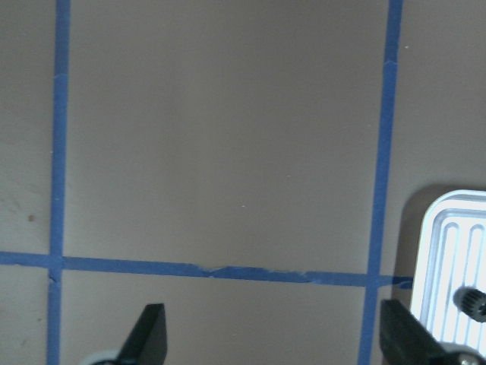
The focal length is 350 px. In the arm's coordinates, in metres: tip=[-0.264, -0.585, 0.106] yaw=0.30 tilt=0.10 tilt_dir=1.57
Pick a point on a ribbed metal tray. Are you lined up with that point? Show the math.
Ribbed metal tray: at (451, 258)
Going straight down, the gripper lands at: (256, 256)
Gap right in the image ≈ 0.150 m
Gap up in the image ≈ -0.007 m
Image right, in the arm's axes = (cos(yaw), sin(yaw)) = (cos(0.30), sin(0.30)) = (0.955, 0.296)
Image up, in the arm's axes = (-sin(yaw), cos(yaw)) = (-0.296, 0.955)
Move = gap right × image right + gap up × image up = 0.150 × (0.955, 0.296) + (-0.007) × (-0.296, 0.955) = (0.145, 0.038) m
New position = tip + move = (-0.264, -0.585) + (0.145, 0.038) = (-0.119, -0.547) m
Length of the move = √(0.145² + 0.038²) = 0.150 m
Lined up (within 0.02 m)? 0.150 ≥ 0.02, so no
